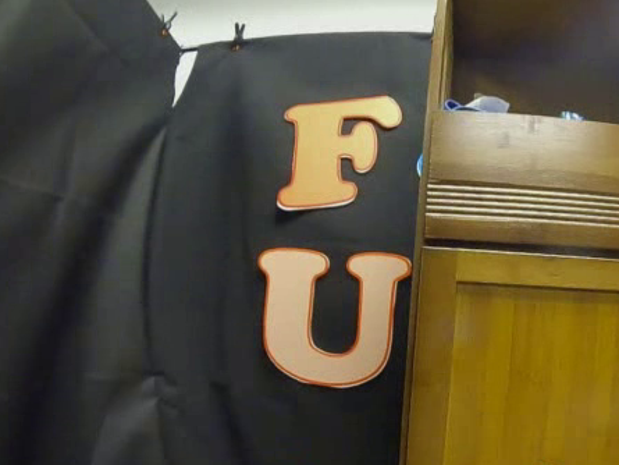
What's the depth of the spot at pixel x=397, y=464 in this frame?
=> The spot at pixel x=397, y=464 appears at a camera distance of 32.0 inches.
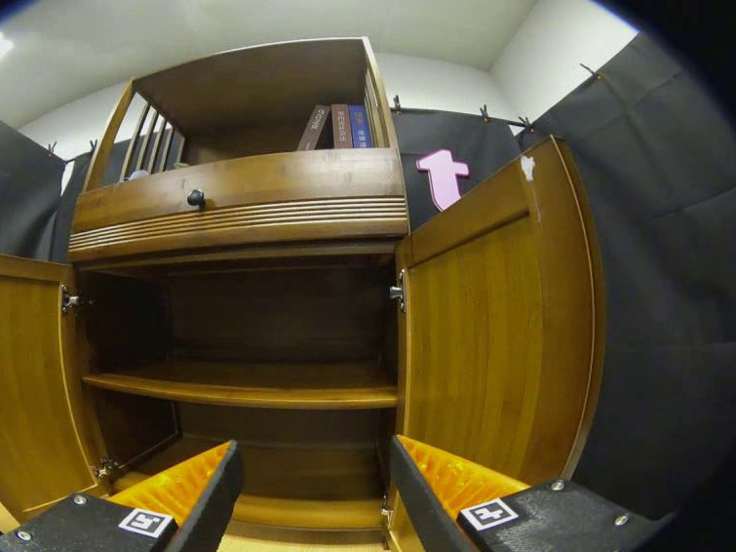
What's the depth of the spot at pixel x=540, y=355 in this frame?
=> The spot at pixel x=540, y=355 appears at a camera distance of 6.1 inches.
